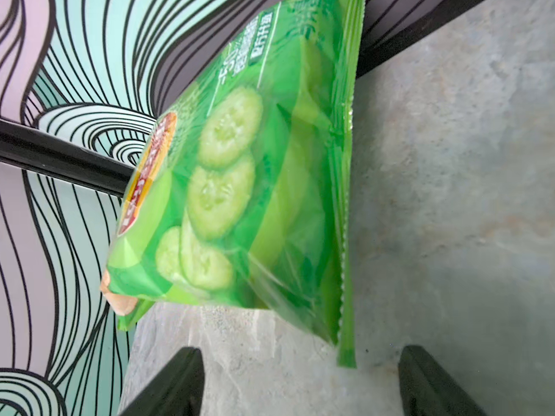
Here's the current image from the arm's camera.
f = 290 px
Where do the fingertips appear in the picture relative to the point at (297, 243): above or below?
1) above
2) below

2) below

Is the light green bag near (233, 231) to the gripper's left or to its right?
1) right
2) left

2) left

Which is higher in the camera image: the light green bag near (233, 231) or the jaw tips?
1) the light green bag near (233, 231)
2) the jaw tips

1) the light green bag near (233, 231)

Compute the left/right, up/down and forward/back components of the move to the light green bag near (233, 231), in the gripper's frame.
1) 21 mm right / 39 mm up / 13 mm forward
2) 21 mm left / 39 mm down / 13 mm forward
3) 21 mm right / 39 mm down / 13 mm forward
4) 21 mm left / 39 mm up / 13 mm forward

4) 21 mm left / 39 mm up / 13 mm forward

